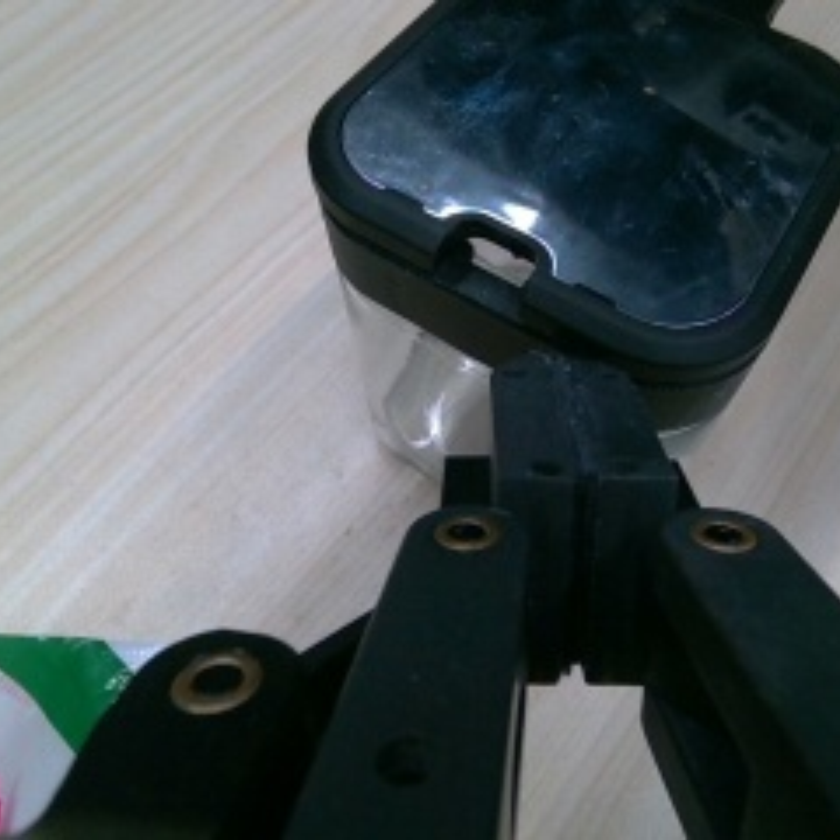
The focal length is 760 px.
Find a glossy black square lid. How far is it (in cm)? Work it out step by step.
Location: (631, 138)
Edges: (389, 54), (808, 257)
Size in pixels = √((808 − 389)² + (257 − 54)²) = 466 px
Actual size ≈ 7.1 cm
Distance from the camera = focal length × actual size / size in pixels = 760 × 7.1 / 466 = 11.6 cm
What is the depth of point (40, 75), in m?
0.237
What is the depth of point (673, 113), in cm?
11.6
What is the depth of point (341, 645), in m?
0.071
